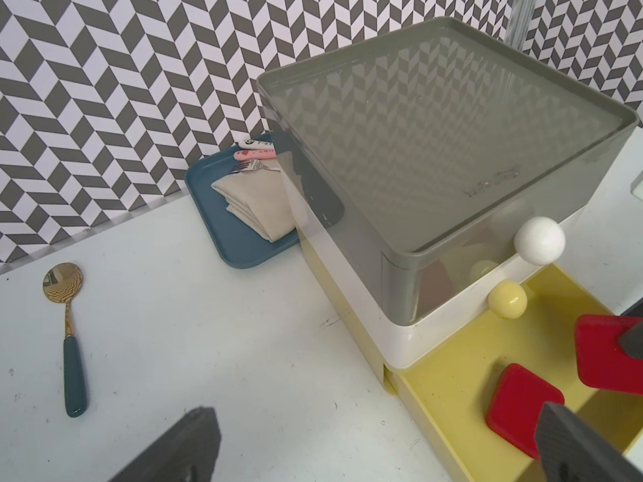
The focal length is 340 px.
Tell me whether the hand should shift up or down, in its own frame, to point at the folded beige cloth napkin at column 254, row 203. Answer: down
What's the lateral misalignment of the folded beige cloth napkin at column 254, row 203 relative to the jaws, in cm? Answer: left 13.5
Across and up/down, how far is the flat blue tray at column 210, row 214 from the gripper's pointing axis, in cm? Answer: left 20.7 and down 11.8
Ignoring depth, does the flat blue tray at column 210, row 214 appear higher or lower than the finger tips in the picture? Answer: higher
